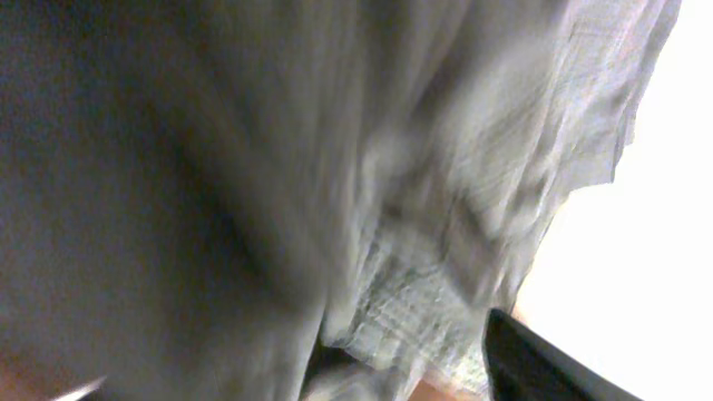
Query: Estimate the camera's range to the surface at (109, 314). Answer in a sentence.
Result: The surface at (109, 314) sits about 0.070 m away.
Query: Estimate the distance from the camera to the surface at (242, 124). Tell me briefly.
Result: About 0.078 m.
Query: the depth at the surface at (685, 260)? Answer in a sentence.
Result: I'd estimate 0.461 m.
Query: Camera distance of the surface at (197, 196)? Tell me briefly.
Result: Somewhere near 0.077 m.
